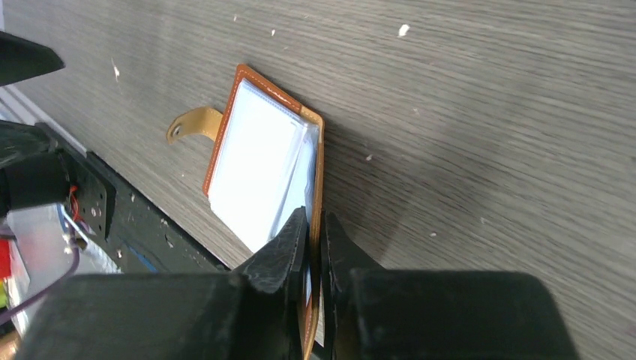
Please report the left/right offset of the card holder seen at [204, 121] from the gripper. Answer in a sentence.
Laterally, the card holder seen at [204, 121] lies away from the gripper tips by 8.0 cm left.
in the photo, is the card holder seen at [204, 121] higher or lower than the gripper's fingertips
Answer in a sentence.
The card holder seen at [204, 121] is higher in the photo.
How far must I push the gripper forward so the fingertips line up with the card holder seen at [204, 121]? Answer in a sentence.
Along the tool axis, the card holder seen at [204, 121] sits beyond the tool tip by 9.8 cm.
